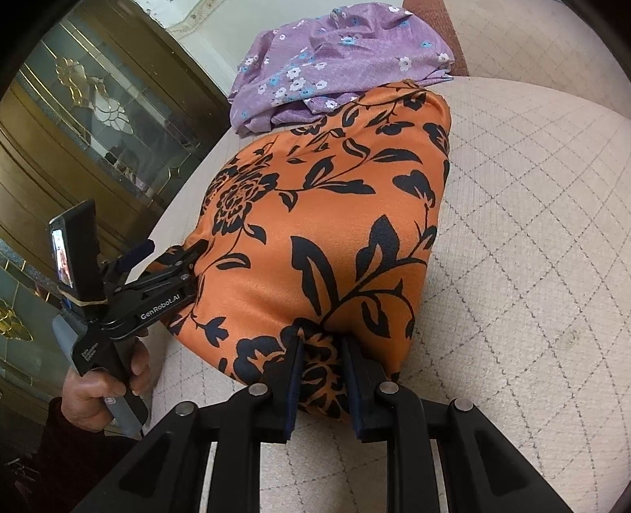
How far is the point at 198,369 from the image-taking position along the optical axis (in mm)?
181

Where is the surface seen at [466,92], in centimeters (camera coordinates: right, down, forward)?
(20.9, -24.0, 24.0)

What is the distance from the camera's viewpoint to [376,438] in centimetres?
6.0

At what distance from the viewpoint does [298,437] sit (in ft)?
0.383

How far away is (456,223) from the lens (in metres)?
0.151

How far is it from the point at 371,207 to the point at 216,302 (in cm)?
10.8

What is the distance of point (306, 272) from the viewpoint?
0.125 m

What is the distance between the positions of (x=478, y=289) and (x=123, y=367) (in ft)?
0.907

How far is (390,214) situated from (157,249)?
42.9cm

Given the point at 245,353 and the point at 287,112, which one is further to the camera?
the point at 287,112

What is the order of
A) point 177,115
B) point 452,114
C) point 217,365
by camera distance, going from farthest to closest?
1. point 177,115
2. point 452,114
3. point 217,365

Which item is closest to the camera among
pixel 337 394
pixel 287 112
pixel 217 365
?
pixel 337 394

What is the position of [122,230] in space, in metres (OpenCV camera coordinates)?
(-0.699, -0.113, 0.687)

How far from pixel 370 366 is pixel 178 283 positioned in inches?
5.81

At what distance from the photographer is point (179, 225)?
1.276ft

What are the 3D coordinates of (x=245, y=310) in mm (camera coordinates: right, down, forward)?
(-40, 30, 133)

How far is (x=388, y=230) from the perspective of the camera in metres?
0.117

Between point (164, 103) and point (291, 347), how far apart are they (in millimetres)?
1073

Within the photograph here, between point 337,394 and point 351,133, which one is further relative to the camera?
point 351,133

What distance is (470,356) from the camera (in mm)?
104

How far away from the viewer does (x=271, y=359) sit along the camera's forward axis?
12.1 centimetres

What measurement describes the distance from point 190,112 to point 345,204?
104.2cm
